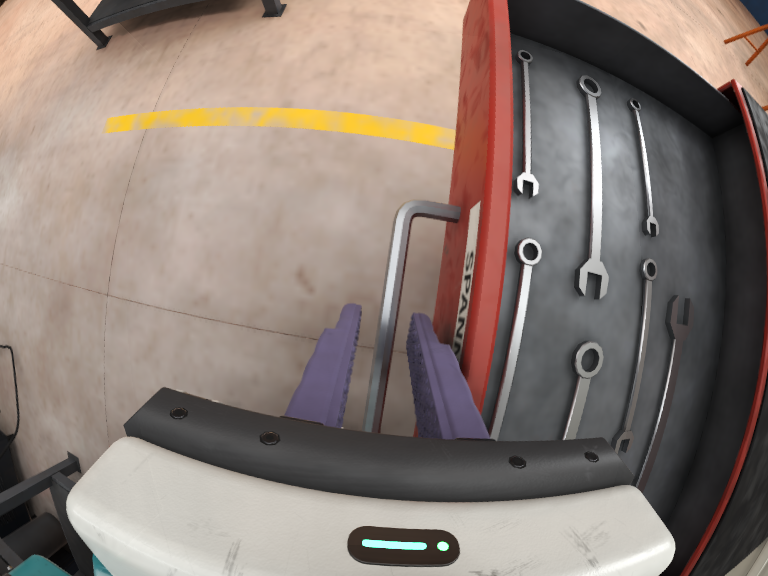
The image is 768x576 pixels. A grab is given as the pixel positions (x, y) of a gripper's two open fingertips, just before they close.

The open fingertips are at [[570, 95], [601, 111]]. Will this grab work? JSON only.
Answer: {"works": false, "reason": "off_balance"}

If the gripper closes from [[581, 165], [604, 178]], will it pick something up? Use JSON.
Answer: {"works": true}

